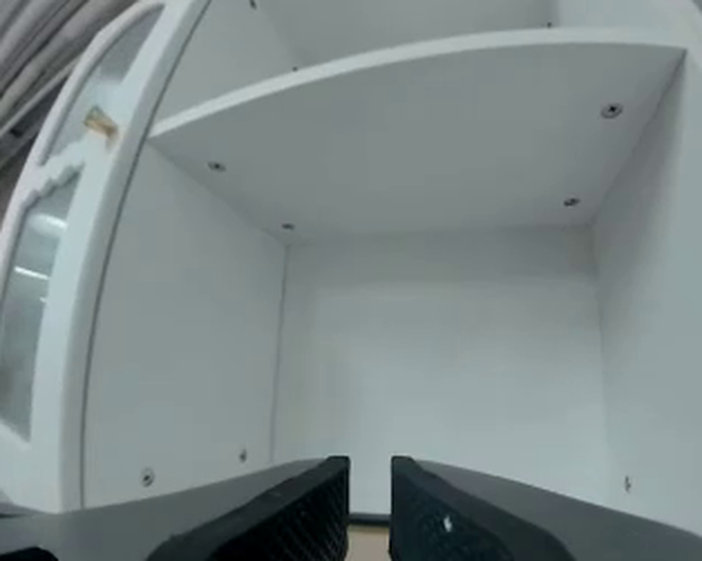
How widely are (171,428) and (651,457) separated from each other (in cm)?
38.5

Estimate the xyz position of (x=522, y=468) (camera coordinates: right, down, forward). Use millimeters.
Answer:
(172, 190, 288)

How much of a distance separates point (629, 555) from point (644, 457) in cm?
23.5

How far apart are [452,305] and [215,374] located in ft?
0.850

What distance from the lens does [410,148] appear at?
0.246 meters

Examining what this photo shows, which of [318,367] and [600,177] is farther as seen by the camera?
[318,367]

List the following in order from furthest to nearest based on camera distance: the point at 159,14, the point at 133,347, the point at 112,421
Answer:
the point at 159,14
the point at 133,347
the point at 112,421

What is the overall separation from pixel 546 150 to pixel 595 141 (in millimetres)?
38

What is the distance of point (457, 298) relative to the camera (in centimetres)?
36.1

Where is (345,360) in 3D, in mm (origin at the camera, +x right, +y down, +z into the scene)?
(-7, 94, 387)

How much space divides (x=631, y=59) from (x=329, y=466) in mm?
251

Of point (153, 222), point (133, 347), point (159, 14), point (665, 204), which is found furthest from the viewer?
point (159, 14)

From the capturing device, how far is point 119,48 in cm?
34.6

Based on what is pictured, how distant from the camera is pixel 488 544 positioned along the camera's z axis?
2.41 inches

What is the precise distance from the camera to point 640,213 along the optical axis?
0.689 ft

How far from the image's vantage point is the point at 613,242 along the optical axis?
264mm

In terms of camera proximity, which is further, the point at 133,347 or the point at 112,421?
the point at 133,347

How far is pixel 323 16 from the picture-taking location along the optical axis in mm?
405

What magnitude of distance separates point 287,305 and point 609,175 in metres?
0.382

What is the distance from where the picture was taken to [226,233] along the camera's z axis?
0.343 meters

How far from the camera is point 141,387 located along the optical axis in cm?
23.2

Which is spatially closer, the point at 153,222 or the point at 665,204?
the point at 665,204

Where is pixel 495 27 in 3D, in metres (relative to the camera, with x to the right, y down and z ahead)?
(0.194, -0.353, 0.385)
